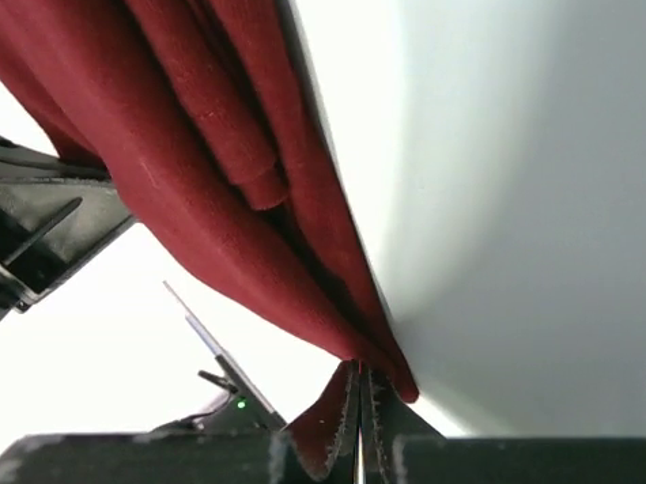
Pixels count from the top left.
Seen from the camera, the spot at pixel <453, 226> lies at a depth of 97 mm.
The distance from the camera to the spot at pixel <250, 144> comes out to 123 mm.
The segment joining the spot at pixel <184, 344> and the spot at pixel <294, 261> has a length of 864 mm.
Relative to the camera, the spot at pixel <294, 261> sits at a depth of 144 mm.
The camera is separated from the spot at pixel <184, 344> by 956 mm.
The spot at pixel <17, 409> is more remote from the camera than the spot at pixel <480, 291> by 719 mm.
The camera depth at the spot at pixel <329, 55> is 101 mm.
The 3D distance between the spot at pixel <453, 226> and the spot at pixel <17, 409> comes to 909 mm.
